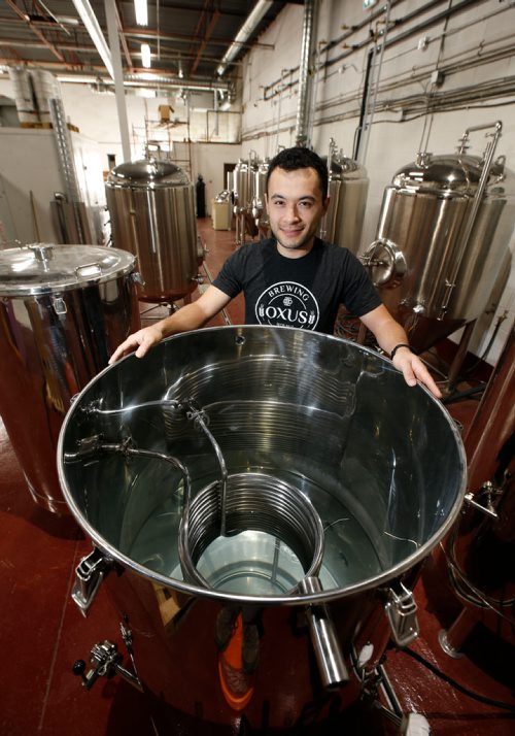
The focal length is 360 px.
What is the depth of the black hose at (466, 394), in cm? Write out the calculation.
Opposite edges: (442, 401), (485, 388)
True span ≈ 27.6 cm
Span in pixels = √((485 - 442)² + (401 - 388)²) = 45 px
Distance from the camera = focal length × true span / span in pixels = 360 × 27.6 / 45 = 220.8 cm
